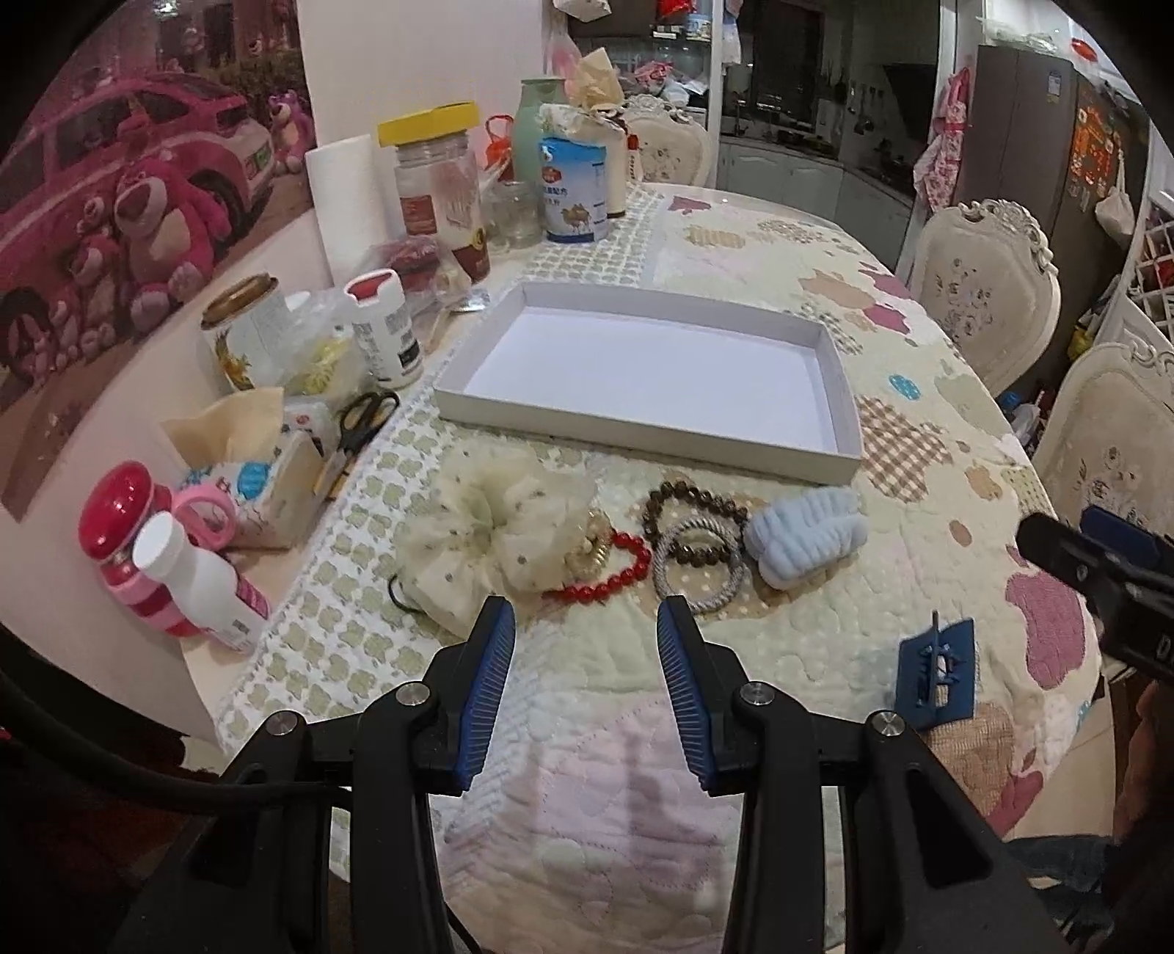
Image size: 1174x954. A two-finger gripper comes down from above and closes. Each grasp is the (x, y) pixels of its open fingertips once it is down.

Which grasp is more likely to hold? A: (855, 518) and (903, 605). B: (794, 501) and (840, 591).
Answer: B

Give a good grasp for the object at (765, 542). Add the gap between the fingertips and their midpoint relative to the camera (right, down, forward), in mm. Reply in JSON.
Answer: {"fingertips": [[762, 500], [817, 613]], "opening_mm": 88, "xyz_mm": [128, 39, 263]}

